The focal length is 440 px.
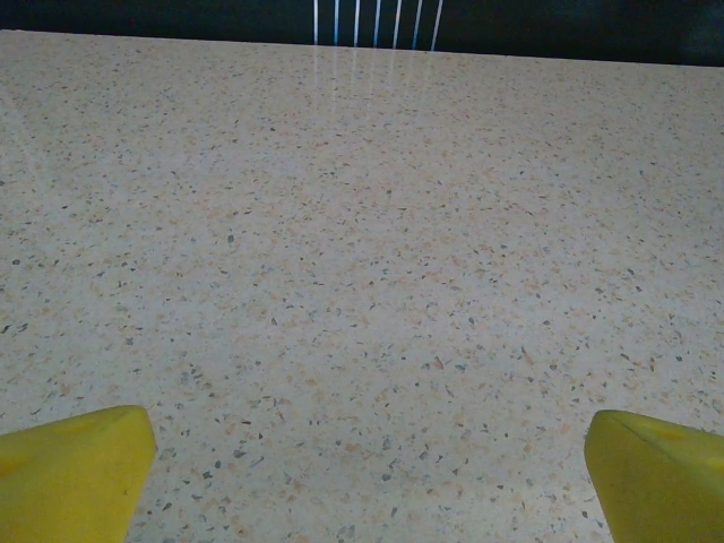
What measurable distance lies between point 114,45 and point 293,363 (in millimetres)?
351

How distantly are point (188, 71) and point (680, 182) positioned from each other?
1.219 ft

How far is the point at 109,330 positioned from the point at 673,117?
0.428 meters

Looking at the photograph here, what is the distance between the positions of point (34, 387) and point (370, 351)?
13.4 centimetres

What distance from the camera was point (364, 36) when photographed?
0.413 m

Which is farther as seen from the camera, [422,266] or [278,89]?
[278,89]

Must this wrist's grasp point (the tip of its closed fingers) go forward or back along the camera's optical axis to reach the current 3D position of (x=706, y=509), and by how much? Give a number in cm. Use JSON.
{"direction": "back", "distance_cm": 3.1}

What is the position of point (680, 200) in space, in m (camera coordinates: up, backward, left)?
(0.045, -0.279, -0.204)

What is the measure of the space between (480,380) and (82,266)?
0.193 metres

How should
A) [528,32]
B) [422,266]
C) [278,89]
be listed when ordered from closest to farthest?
[422,266] → [278,89] → [528,32]

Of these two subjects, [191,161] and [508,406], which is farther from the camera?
[191,161]

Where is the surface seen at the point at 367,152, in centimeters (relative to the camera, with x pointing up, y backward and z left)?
(7.8, -29.0, -0.3)

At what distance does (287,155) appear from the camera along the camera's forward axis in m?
0.282

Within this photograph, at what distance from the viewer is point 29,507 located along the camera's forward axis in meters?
0.062

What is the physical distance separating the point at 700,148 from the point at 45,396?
429 mm

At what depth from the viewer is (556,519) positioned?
151mm

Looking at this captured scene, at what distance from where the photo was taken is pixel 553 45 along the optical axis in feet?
1.404

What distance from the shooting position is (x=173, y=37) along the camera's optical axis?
16.10 inches

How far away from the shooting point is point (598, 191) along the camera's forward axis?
0.280m

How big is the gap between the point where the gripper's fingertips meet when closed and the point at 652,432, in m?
0.053

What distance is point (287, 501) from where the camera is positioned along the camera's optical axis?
0.150 meters

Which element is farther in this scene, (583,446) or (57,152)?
(57,152)

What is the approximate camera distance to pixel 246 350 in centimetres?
18.7

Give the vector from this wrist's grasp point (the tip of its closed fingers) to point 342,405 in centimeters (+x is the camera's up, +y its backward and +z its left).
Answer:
(-1.9, -8.0, 0.9)

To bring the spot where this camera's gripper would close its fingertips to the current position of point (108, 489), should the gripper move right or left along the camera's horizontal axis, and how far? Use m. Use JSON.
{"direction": "left", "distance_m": 0.048}

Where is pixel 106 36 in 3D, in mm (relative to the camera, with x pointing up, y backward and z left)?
(207, -384, 225)

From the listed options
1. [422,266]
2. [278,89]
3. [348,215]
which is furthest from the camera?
[278,89]
